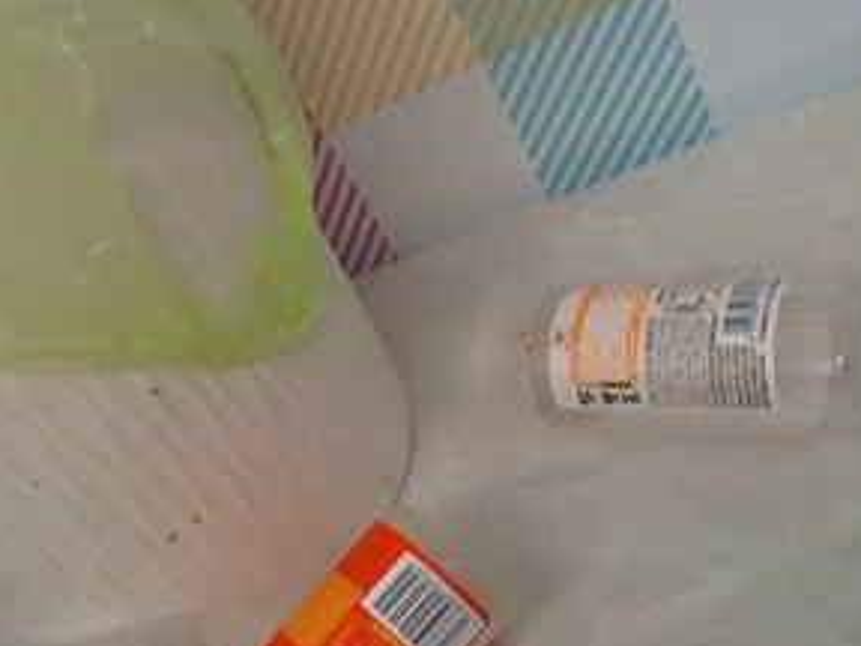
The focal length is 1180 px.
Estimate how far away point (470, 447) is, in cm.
50.5
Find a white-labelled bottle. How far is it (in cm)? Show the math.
Position in the image: (760, 357)
Endpoints: (711, 282), (711, 432)
Size in the image = 432 − 282 = 150 px
Actual size ≈ 5.3 cm
Depth = focal length × actual size ÷ size in the image = 1180 × 5.3 ÷ 150 = 41.7 cm
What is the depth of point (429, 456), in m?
0.516
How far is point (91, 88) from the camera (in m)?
0.339
